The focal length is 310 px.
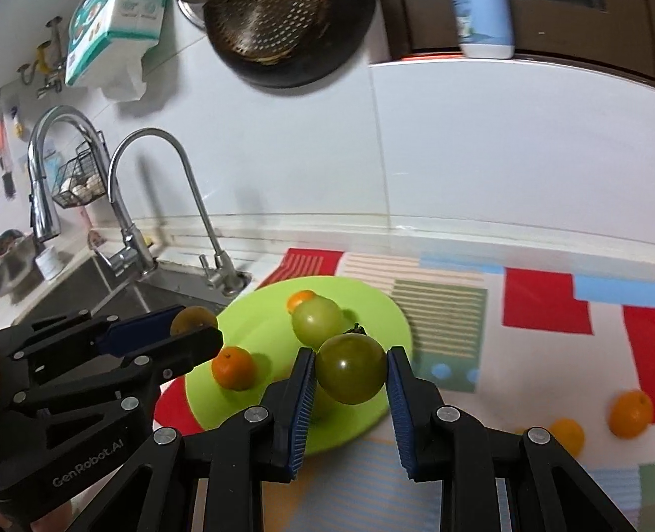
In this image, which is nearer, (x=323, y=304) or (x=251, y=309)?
(x=323, y=304)

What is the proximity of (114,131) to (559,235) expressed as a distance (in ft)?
2.773

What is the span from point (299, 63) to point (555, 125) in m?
0.276

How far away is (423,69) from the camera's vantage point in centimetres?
26.0

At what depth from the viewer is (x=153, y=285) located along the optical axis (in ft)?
1.734

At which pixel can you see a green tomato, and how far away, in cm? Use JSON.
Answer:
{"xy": [352, 367], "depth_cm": 10.6}

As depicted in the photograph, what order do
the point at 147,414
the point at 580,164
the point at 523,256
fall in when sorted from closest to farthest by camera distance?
the point at 147,414, the point at 580,164, the point at 523,256

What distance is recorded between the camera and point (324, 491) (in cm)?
17.5

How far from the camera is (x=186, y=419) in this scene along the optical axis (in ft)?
0.789

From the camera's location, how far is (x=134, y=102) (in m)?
0.457

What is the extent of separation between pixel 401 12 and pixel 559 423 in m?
0.448

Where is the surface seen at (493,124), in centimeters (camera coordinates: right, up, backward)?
(16.8, 14.7, -26.0)

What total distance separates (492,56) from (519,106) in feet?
0.198

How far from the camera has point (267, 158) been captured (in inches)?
16.12

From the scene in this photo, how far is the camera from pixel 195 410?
0.232 m

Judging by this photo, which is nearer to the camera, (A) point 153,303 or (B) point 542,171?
(B) point 542,171

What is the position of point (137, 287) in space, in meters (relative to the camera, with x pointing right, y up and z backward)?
(-0.387, -0.041, -0.541)

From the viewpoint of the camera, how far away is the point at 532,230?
0.299 metres
